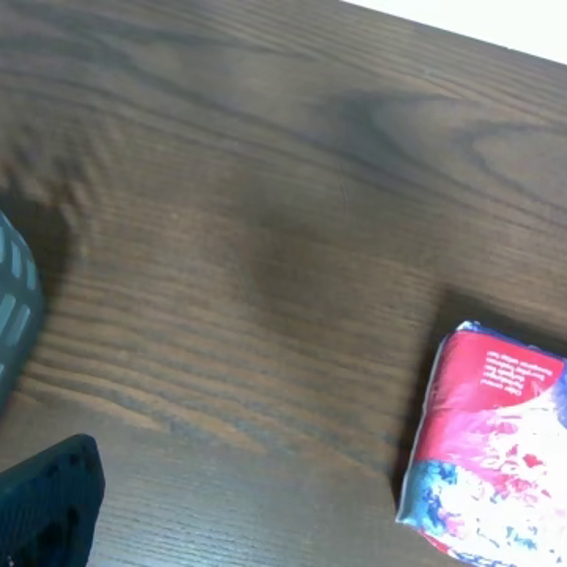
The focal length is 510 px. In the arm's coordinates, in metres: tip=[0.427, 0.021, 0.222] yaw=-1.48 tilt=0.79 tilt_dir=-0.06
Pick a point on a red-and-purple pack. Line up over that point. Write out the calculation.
Red-and-purple pack: pixel (525, 408)
Spot straight below the gripper: (282, 457)
Error right in the image ≈ 0.129 m
Error up in the image ≈ 0.027 m
Image right, in the arm's axes = (cos(yaw), sin(yaw)) = (cos(-1.48), sin(-1.48)) = (0.091, -0.996)
Image up, in the arm's axes = (-sin(yaw), cos(yaw)) = (0.996, 0.091)
Move = error right × image right + error up × image up = 0.129 × (0.091, -0.996) + 0.027 × (0.996, 0.091) = (0.039, -0.126) m
Goal = tip + move = (0.427, 0.021) + (0.039, -0.126) = (0.466, -0.105) m
Distance to move = √(0.039² + (-0.126)²) = 0.132 m
Lined up already (within 0.02 m)? 0.132 ≥ 0.02, so no
